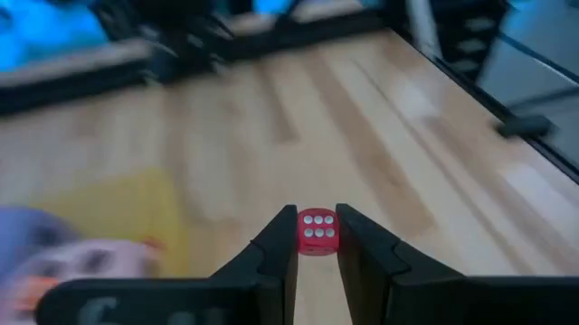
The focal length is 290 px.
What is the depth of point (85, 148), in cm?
38.4
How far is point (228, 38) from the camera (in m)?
0.492
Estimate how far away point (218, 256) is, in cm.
26.3
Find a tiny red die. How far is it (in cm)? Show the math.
Pixel: (318, 225)
Edges: (318, 208), (318, 255)
Apparent size = 255 - 208 = 47 px
Actual size ≈ 1.6 cm
Depth = focal length × actual size / apparent size = 290 × 1.6 / 47 = 9.9 cm
